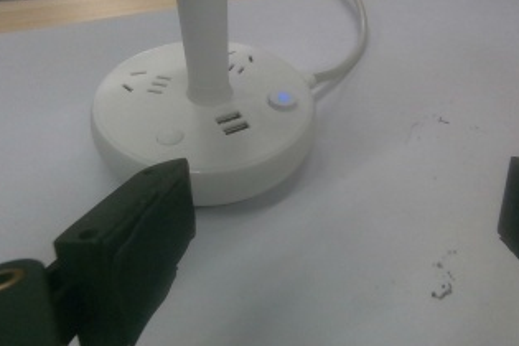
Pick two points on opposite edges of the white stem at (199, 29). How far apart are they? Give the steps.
Actual size ≈ 1.9 cm
Edge pixels: (181, 30), (225, 28)
Apparent size = sqrt((225 - 181)^2 + (30 - 28)^2) = 44 px
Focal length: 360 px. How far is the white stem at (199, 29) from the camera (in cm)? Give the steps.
Depth = focal length * actual size / apparent size = 360 * 1.9 / 44 = 15.5 cm
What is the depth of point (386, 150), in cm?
22.5
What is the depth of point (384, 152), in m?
0.224
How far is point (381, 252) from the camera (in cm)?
17.4
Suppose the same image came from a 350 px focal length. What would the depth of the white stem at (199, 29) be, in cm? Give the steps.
Depth = focal length * actual size / apparent size = 350 * 1.9 / 44 = 15.1 cm
